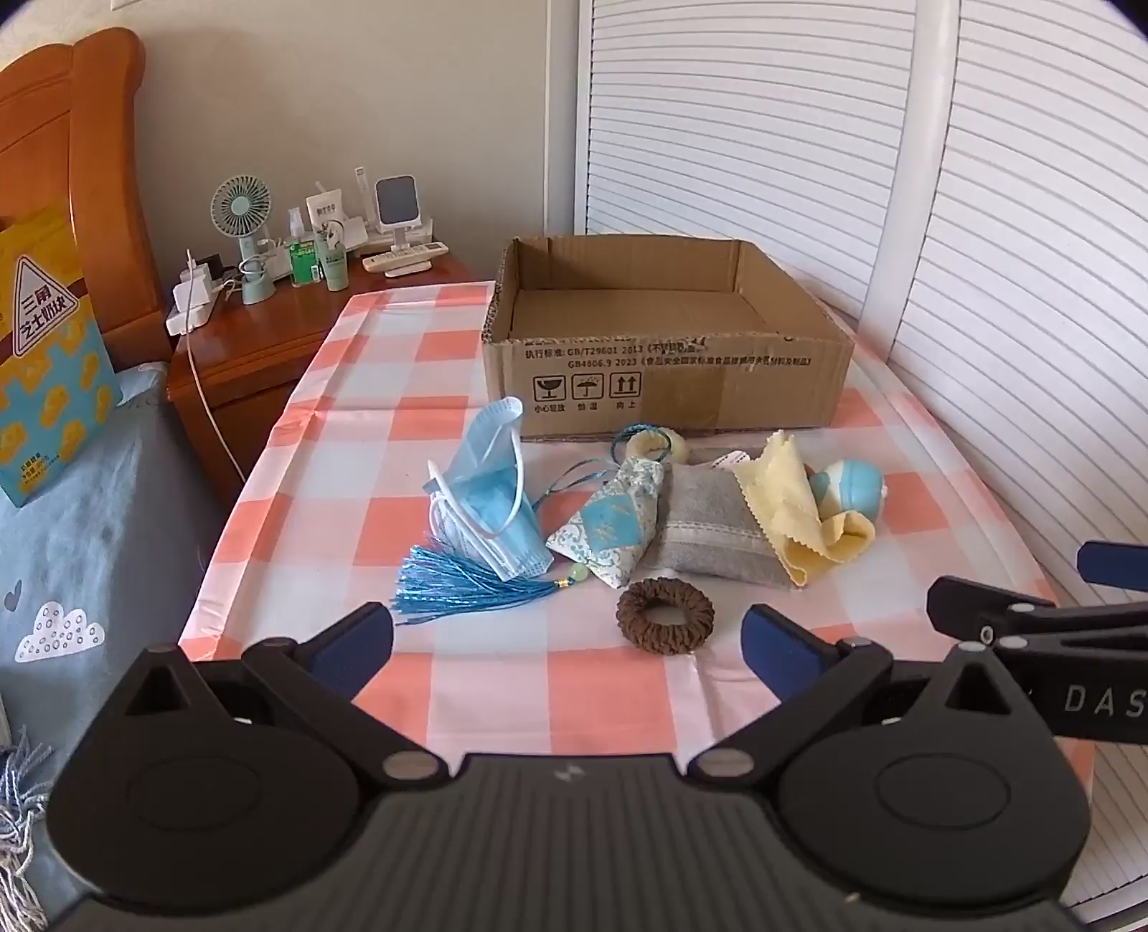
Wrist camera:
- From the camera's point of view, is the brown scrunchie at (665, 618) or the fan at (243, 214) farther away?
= fan
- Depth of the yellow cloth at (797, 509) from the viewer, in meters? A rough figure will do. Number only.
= 0.26
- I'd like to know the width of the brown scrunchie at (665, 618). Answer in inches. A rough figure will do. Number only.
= 2
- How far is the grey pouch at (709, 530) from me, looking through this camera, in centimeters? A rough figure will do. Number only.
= 28
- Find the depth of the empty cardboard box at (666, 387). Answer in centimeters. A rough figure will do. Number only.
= 34
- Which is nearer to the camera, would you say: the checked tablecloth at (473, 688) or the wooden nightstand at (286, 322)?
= checked tablecloth
